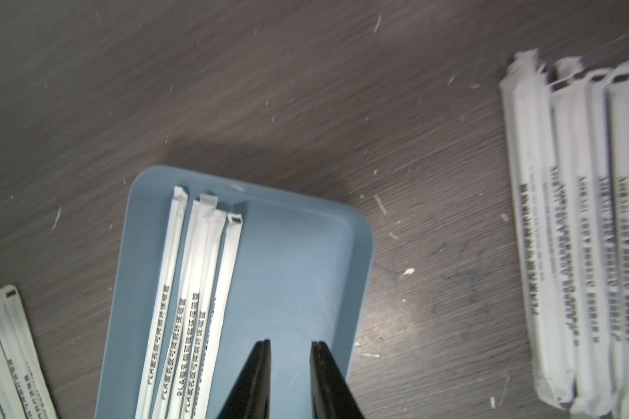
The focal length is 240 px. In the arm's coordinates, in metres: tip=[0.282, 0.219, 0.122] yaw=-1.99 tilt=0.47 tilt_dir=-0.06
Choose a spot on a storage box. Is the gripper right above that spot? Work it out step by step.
Storage box: at (298, 259)
Spot straight below the gripper: (322, 277)
Gap right in the image ≈ -0.021 m
Gap up in the image ≈ 0.013 m
Image right, in the arm's axes = (cos(yaw), sin(yaw)) = (cos(-1.99), sin(-1.99)) = (-0.407, -0.913)
Image up, in the arm's axes = (-sin(yaw), cos(yaw)) = (0.913, -0.407)
Move = gap right × image right + gap up × image up = -0.021 × (-0.407, -0.913) + 0.013 × (0.913, -0.407) = (0.020, 0.014) m
New position = tip + move = (0.282, 0.219) + (0.020, 0.014) = (0.302, 0.233) m
Distance to move = √(0.020² + 0.014²) = 0.024 m
Lined up (within 0.02 m)? 0.024 ≥ 0.02, so no
